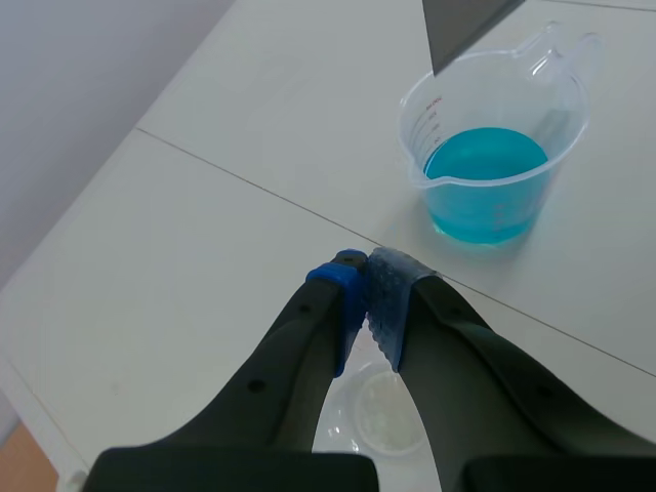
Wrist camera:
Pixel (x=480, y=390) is 19 centimeters above the table.
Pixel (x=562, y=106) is 6 centimeters above the table.
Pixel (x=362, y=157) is 0 centimeters above the table.
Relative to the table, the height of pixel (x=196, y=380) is 0 centimeters.
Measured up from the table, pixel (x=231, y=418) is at 21 centimeters.
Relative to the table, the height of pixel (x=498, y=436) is 19 centimeters.
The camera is 26 centimeters above the table.
